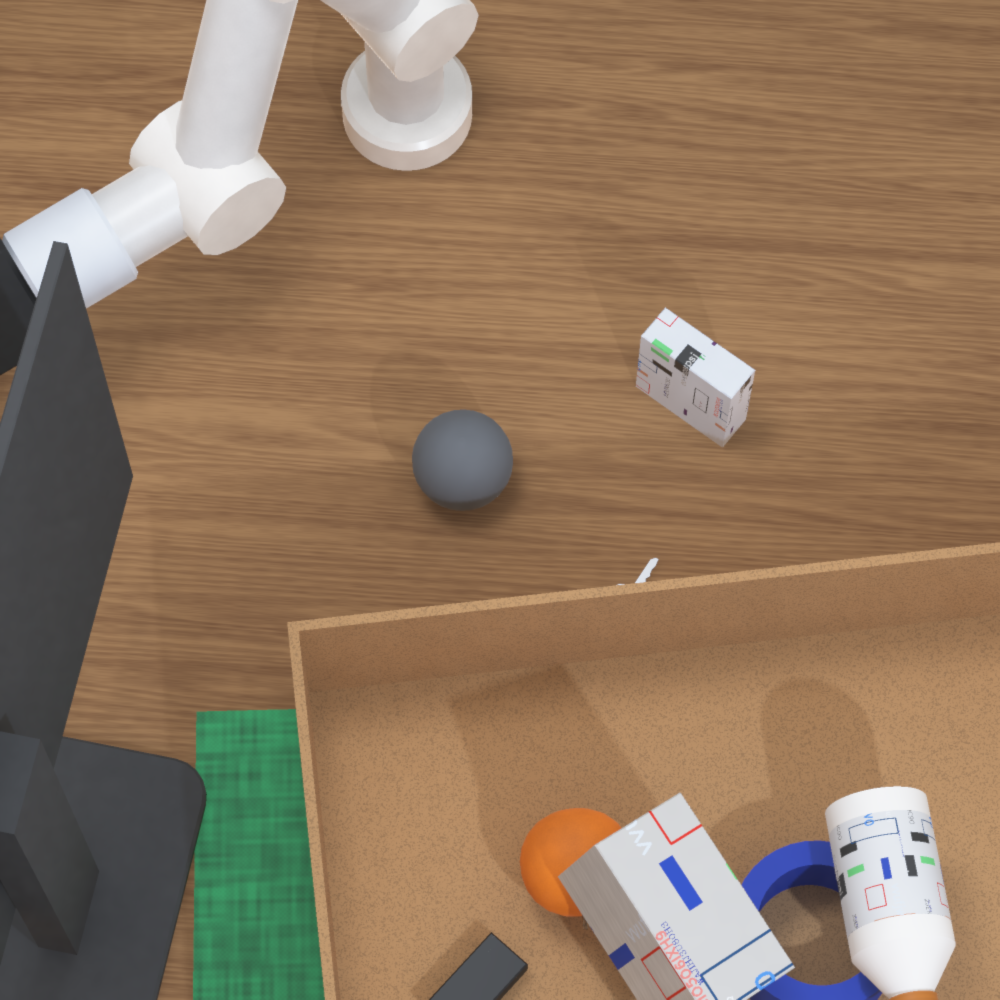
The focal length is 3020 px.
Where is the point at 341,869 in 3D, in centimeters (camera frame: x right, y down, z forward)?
(-10.0, 23.4, 191.3)

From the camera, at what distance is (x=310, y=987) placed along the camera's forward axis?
188.7 centimetres

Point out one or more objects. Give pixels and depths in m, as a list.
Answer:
- box (674, 911): 1.770 m

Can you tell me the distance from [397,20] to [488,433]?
0.273 m

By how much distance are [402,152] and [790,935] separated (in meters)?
0.599

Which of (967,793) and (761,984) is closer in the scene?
(761,984)

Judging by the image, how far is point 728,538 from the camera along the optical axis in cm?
200.4

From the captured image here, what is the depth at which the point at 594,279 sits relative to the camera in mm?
2077

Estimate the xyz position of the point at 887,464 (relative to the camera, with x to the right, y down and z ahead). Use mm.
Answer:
(260, -24, 2025)

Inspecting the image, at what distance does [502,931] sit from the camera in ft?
6.228

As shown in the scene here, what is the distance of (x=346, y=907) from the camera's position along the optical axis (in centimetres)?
190.4

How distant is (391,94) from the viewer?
2.049 metres

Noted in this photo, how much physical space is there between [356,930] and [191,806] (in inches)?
5.21

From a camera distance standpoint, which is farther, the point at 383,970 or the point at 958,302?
the point at 958,302

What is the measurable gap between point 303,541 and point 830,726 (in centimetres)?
36.7

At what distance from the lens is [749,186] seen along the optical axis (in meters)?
2.105

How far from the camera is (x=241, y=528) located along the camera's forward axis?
2006 millimetres
